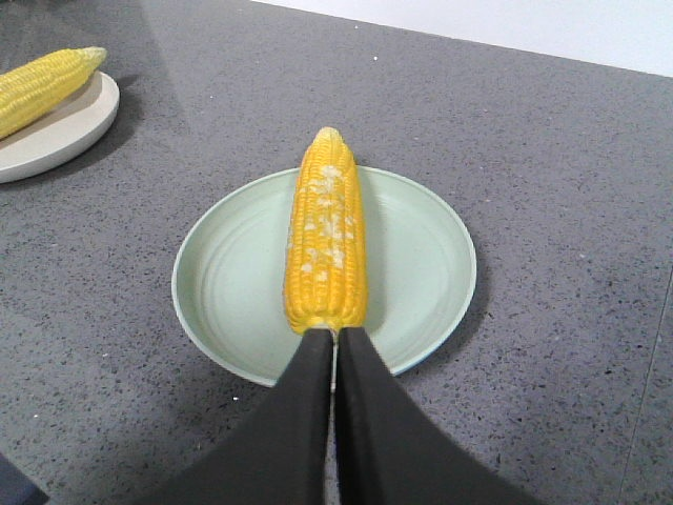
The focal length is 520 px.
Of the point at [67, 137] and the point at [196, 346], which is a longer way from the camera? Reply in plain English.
Between the point at [196, 346] and the point at [67, 137], the one that lies farther from the camera is the point at [67, 137].
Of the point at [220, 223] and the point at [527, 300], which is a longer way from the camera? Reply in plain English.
Between the point at [527, 300] and the point at [220, 223], the one that lies farther from the camera is the point at [220, 223].
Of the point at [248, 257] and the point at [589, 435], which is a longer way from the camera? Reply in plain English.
Between the point at [589, 435] and the point at [248, 257], the one that lies farther from the camera is the point at [248, 257].
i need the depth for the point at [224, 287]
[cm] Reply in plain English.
As far as I can tell, the point at [224, 287] is 33.5 cm from the camera.
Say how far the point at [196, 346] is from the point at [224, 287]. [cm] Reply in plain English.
The point at [224, 287] lies at a distance from the point at [196, 346] of about 4.1 cm.
